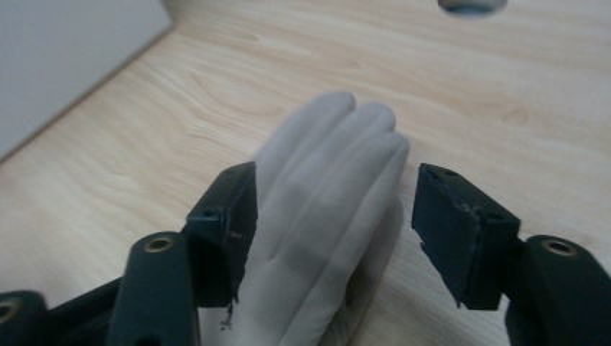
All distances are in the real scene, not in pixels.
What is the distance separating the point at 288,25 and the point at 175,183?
16.7 cm

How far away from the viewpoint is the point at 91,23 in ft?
0.812

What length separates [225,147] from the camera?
207 mm

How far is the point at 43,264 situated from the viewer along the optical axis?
0.601ft

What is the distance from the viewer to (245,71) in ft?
0.808

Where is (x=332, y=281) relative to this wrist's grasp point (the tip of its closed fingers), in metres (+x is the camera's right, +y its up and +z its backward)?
(0.002, -0.037, -0.013)

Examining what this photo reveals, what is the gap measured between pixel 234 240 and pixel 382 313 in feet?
0.295

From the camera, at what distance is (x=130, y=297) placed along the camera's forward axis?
52 mm

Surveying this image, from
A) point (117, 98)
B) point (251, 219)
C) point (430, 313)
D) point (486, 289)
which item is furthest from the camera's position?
point (117, 98)

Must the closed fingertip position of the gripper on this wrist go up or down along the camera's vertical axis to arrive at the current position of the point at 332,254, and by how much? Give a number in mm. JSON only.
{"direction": "down", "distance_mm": 28}

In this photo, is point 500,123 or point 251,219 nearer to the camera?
point 251,219

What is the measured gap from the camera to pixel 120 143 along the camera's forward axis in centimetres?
22.8

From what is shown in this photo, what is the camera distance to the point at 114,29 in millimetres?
262

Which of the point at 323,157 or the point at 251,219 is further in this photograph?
the point at 323,157

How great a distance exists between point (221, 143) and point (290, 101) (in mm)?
55

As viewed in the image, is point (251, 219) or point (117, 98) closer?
point (251, 219)

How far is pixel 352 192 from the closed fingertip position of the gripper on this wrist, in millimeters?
44

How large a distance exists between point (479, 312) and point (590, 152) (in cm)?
10.4

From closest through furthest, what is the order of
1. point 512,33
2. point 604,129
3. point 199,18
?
1. point 604,129
2. point 512,33
3. point 199,18

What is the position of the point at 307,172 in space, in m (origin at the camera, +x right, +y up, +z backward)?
(0.001, 0.000, -0.169)

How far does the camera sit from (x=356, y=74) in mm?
221

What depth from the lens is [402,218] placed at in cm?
15.6

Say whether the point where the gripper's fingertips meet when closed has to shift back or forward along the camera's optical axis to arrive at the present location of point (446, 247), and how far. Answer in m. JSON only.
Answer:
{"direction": "back", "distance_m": 0.030}

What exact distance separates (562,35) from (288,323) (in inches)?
9.67

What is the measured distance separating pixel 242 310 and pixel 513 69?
0.210 metres

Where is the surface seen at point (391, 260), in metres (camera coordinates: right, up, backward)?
(0.040, -0.040, -0.144)

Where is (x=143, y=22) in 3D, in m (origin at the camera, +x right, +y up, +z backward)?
(-0.145, 0.135, -0.278)
